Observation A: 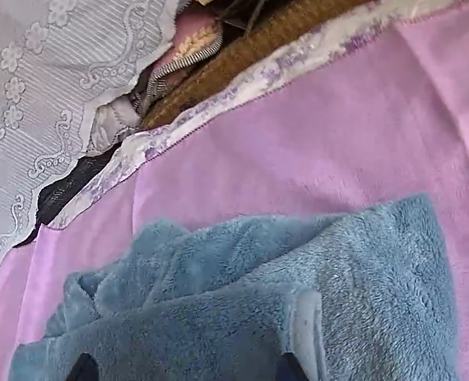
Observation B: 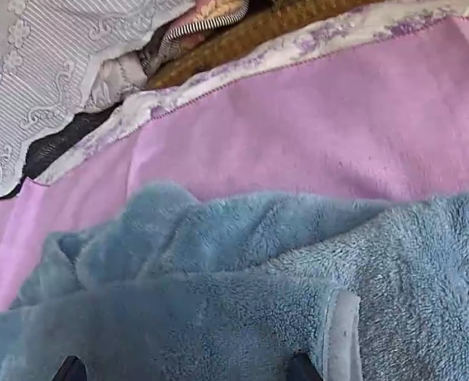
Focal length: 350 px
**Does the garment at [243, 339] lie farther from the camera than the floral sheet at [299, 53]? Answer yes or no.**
No.

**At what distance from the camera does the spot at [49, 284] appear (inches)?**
8.6 inches.

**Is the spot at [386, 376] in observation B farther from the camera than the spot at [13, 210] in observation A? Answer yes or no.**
No.

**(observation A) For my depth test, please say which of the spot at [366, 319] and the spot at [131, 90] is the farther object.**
The spot at [131, 90].

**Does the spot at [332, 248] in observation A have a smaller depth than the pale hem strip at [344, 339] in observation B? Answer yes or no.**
No.

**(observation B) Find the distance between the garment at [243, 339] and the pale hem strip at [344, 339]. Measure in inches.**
1.4 inches.

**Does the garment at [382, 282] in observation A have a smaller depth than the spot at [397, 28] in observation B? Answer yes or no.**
Yes.

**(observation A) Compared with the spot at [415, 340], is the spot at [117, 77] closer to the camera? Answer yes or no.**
No.

